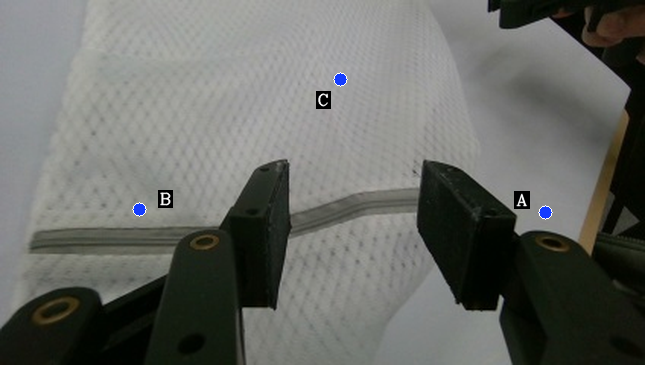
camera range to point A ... 26 centimeters.
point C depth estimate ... 24 centimeters.
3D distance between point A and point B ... 29 centimeters.
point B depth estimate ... 16 centimeters.
